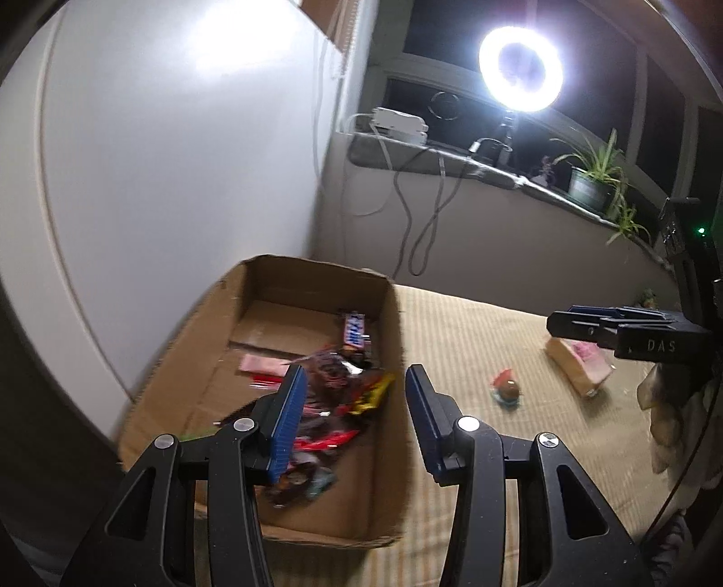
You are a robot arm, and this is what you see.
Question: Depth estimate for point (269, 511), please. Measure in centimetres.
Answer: Somewhere near 14.2 centimetres.

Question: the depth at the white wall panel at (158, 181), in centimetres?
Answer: About 14.5 centimetres from the camera.

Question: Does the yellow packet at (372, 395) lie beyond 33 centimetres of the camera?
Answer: No

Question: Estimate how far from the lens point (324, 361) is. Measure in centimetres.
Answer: Maybe 22.2 centimetres.

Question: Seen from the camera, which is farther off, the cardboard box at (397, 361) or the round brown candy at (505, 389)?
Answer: I'd go with the round brown candy.

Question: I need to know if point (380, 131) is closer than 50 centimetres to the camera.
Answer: No

